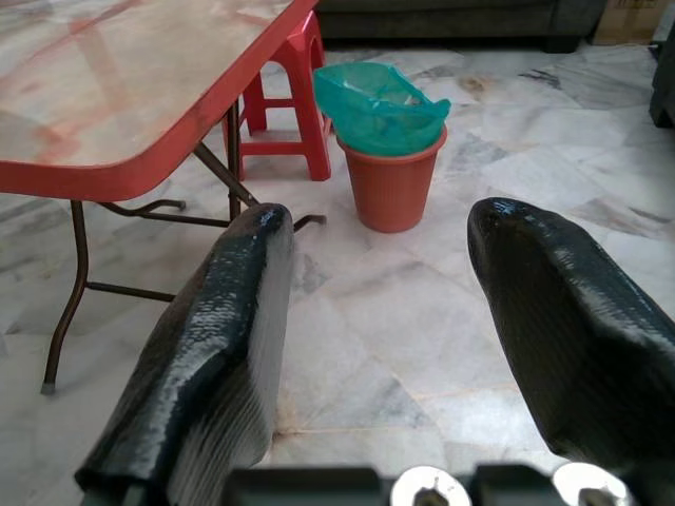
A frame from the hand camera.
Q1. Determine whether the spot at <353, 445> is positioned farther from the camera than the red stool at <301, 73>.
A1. No

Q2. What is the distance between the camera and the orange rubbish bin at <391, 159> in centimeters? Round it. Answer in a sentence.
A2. The depth at the orange rubbish bin at <391, 159> is 92cm.

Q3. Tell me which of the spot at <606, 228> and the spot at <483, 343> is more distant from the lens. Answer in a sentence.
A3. Of the spot at <606, 228> and the spot at <483, 343>, the one with the larger depth is the spot at <606, 228>.

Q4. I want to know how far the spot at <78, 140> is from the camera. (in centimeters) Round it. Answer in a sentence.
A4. Measured from the camera, the spot at <78, 140> is 19cm away.

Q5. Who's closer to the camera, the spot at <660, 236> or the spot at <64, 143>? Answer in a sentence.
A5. Depth-wise, of the spot at <660, 236> and the spot at <64, 143>, the nearer is the spot at <64, 143>.

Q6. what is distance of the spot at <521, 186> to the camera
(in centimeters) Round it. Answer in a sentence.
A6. The distance from the camera to the spot at <521, 186> is 121cm.

